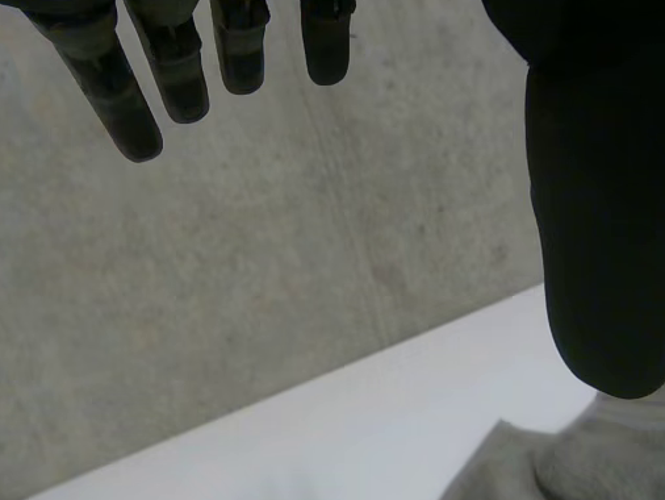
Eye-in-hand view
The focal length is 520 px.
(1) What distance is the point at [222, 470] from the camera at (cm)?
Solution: 57.1 cm
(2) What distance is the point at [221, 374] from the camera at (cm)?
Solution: 69.5 cm
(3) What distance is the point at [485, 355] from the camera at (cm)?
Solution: 64.5 cm
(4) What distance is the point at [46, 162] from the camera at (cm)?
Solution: 60.7 cm
